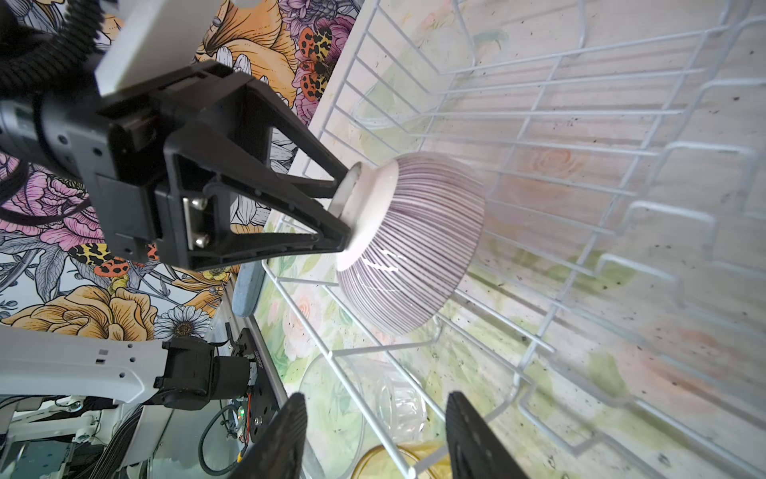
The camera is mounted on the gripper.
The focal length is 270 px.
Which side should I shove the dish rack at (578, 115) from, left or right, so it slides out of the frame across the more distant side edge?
Right
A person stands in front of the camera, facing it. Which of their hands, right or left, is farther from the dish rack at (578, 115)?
Right
